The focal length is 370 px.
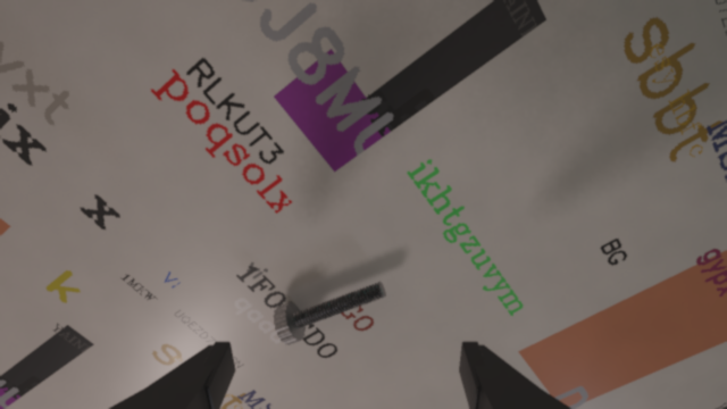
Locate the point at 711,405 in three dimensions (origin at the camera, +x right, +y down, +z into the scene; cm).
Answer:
(20.2, 11.6, 21.5)

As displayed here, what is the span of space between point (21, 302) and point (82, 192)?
7.9cm

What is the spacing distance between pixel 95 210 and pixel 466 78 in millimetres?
171

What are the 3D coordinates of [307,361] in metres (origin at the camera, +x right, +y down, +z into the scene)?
(-0.031, 0.087, 0.205)

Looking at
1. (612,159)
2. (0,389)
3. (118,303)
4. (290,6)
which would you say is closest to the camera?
(290,6)

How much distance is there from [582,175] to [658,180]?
0.109ft

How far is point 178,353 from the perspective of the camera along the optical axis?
20.3 cm

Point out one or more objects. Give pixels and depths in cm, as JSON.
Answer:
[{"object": "bolt", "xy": [295, 319], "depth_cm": 17.8}]

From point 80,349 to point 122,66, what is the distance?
0.518 ft

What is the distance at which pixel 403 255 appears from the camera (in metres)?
0.176

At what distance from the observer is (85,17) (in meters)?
0.137

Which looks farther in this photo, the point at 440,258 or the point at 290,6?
the point at 440,258

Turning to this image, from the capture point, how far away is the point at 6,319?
0.195m

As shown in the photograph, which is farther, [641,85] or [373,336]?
[373,336]

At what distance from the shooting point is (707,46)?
5.44 inches

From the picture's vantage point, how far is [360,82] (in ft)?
0.475

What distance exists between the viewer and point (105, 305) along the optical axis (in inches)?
7.49

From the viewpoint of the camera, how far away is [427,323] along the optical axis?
0.633 feet
